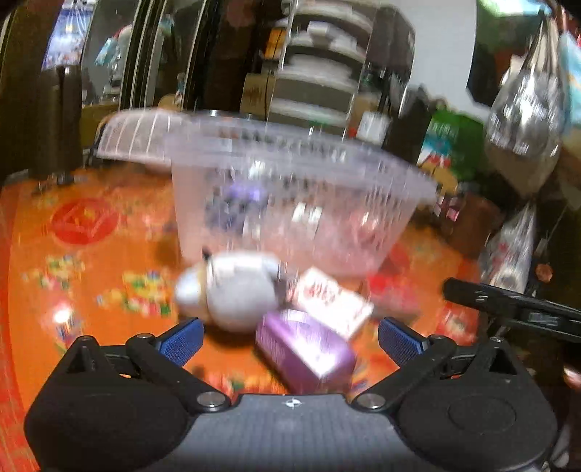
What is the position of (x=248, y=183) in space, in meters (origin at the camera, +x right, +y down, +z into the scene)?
(-0.034, -0.061, 0.214)

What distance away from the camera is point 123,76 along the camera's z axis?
761 millimetres

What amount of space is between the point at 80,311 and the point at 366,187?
27.9 centimetres

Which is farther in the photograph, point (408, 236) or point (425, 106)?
point (425, 106)

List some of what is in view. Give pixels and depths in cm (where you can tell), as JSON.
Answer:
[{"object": "white mesh cover", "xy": [138, 134]}, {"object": "clear slotted basket", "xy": [298, 203]}, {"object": "purple box", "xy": [305, 349], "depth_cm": 16.5}]

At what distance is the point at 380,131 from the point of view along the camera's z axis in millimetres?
524

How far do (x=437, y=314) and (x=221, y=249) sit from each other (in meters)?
0.26

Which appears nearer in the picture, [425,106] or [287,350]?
[287,350]

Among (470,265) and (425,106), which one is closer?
(470,265)

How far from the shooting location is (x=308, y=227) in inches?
10.02

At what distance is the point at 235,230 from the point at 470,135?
3.742 feet

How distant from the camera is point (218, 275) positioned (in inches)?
6.79

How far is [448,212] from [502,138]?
25.9cm

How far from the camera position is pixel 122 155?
0.36 metres

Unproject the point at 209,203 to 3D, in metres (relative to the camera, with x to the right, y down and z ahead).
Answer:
(-0.070, -0.046, 0.223)

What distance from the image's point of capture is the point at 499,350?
0.251 feet

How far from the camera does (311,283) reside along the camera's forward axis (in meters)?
0.24

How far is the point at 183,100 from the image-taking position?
41.42 inches
